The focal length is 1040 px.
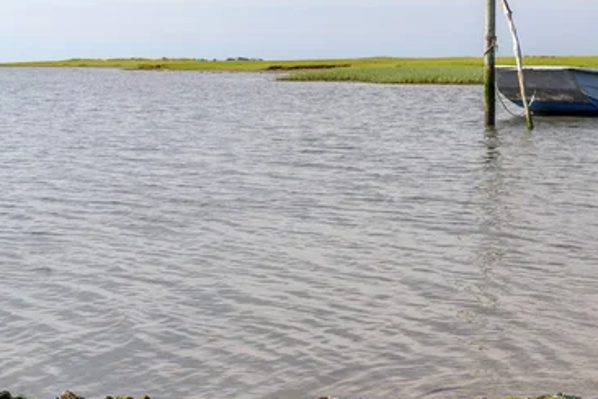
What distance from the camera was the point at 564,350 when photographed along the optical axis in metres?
8.78

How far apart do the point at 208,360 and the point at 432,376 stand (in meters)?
1.83

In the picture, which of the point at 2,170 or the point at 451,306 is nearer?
the point at 451,306

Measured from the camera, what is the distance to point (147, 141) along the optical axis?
3127cm

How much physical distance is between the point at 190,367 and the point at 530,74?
28.4 metres

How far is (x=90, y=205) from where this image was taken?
57.7 feet

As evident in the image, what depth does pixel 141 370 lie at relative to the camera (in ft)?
27.2

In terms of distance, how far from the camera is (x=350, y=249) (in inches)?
522

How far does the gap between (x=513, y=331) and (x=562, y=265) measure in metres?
3.10

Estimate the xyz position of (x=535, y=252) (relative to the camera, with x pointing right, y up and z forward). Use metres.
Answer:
(3.01, -0.68, 13.20)

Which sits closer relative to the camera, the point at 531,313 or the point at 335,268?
the point at 531,313

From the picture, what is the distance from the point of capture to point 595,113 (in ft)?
119

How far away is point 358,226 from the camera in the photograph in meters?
15.1

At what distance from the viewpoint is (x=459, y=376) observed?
322 inches

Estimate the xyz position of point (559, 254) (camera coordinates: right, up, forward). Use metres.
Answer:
(3.28, -0.69, 13.00)

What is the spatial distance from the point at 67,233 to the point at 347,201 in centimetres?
513

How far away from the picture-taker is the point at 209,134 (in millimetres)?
33816

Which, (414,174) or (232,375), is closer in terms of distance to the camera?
(232,375)

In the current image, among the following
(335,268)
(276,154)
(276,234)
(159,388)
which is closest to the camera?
(159,388)

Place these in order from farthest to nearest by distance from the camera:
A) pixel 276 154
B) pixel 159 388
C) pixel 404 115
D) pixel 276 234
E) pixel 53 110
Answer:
1. pixel 53 110
2. pixel 404 115
3. pixel 276 154
4. pixel 276 234
5. pixel 159 388

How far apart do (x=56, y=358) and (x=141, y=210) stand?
8422 mm

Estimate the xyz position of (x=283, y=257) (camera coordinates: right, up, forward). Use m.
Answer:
(-0.19, -0.71, 12.75)

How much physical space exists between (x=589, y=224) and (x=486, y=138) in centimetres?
1643
